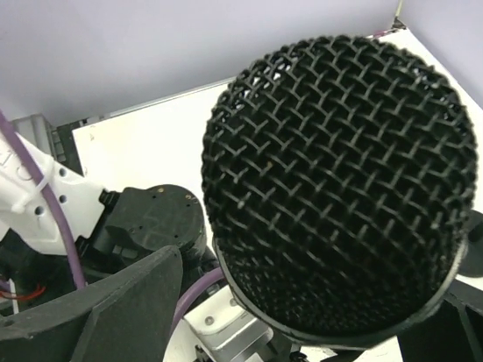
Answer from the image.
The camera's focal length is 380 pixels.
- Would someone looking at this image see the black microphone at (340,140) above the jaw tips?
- Yes.
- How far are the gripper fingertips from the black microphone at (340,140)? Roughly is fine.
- I'd put it at 9 cm.
